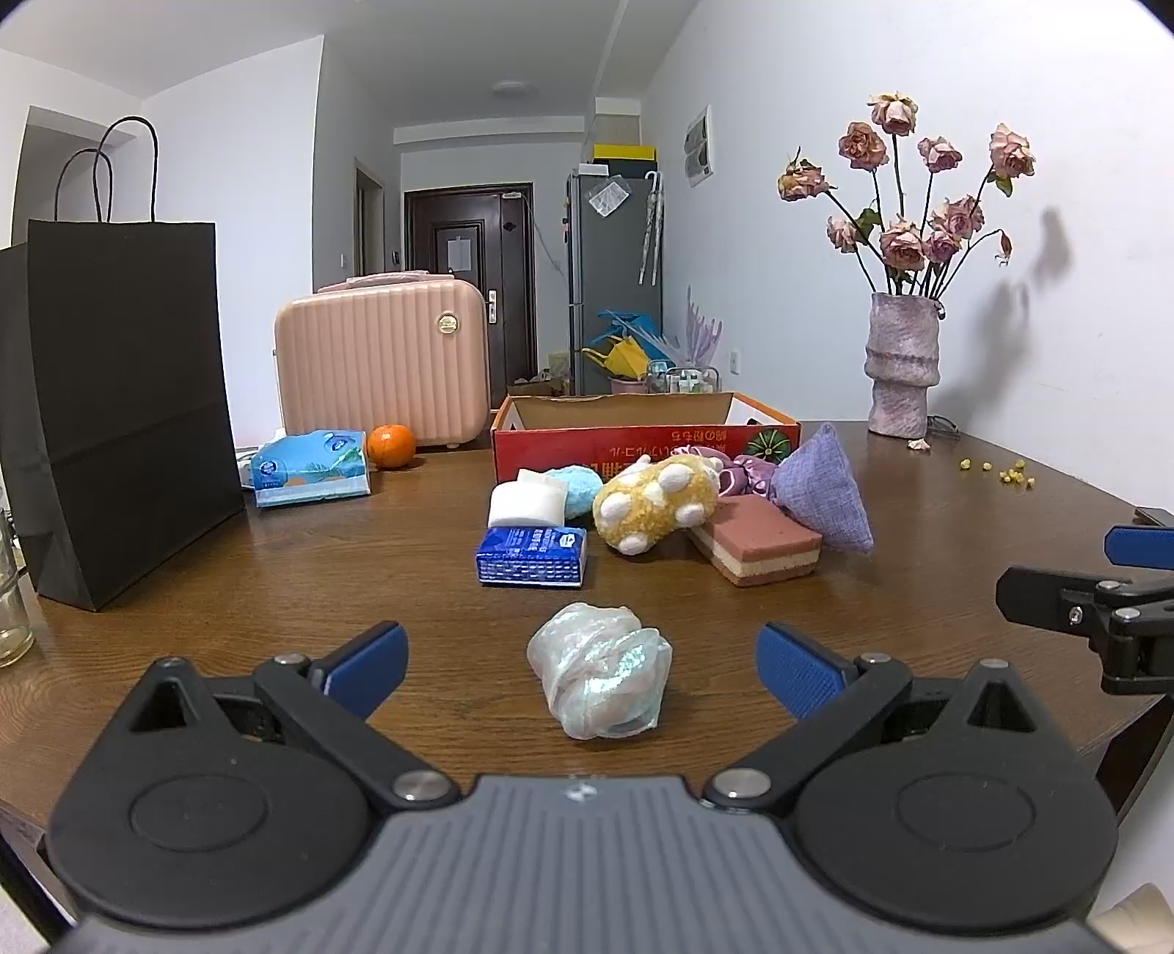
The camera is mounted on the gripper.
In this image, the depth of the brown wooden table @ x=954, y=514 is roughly 48.9 cm.
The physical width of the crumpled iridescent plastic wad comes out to 6.4 cm.
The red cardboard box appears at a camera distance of 55.3 cm.
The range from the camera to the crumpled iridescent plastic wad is 23.4 cm.
